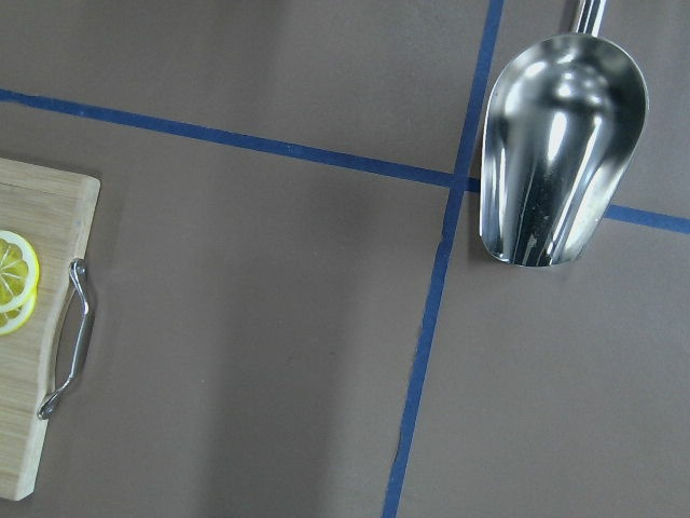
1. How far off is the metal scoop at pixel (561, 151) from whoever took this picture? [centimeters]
Maybe 32.2 centimeters.
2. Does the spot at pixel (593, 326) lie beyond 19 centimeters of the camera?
yes
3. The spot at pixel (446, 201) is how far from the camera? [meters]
About 0.357 meters.
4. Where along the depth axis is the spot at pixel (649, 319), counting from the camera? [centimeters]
I'd estimate 34.3 centimeters.
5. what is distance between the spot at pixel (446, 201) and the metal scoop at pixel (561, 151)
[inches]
The distance is about 3.2 inches.
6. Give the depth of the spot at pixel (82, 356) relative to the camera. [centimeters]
Approximately 37.1 centimeters.
